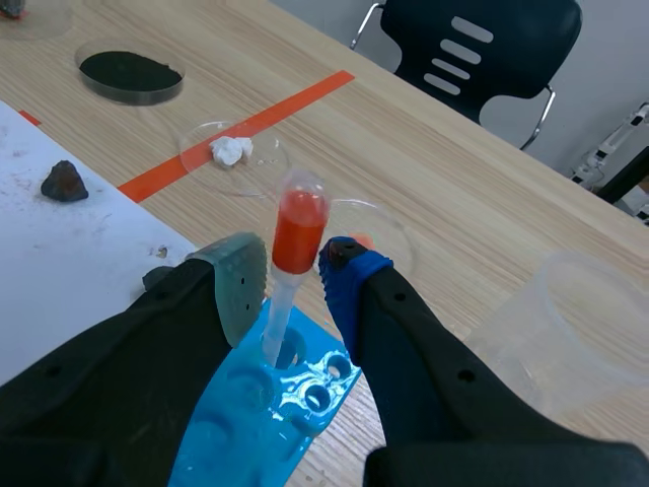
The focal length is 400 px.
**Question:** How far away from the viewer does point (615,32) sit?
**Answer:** 124.6 cm

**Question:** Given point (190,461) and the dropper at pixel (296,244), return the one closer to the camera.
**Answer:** the dropper at pixel (296,244)

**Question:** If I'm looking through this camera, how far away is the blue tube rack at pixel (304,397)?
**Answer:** 15.0 cm

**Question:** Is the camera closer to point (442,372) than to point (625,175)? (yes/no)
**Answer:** yes

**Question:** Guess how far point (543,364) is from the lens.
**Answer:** 20.5 cm

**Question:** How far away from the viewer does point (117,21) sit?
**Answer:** 40.6 cm

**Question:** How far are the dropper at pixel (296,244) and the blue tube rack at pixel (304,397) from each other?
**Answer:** 7.9 cm

